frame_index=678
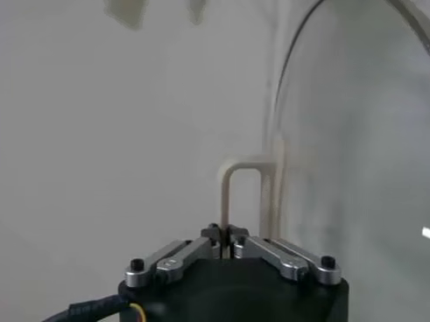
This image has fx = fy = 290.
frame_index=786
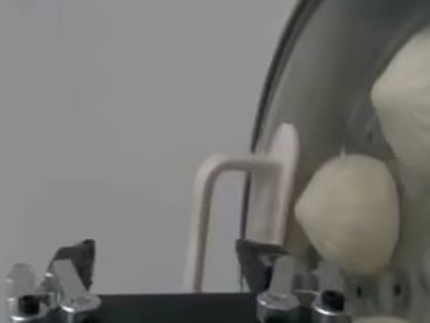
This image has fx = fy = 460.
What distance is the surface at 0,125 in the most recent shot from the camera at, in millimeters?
506
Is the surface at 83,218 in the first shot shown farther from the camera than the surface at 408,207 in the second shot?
Yes.
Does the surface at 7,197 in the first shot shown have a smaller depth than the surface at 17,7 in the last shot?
No.
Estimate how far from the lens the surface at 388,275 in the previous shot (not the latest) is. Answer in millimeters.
182
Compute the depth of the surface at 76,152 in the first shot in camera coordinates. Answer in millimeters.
578
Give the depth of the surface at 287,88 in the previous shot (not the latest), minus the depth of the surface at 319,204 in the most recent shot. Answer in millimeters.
130
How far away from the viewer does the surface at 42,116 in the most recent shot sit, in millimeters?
510
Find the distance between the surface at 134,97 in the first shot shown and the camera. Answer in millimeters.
552
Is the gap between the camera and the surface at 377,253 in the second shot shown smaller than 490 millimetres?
Yes.
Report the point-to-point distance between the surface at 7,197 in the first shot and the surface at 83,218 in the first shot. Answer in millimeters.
168
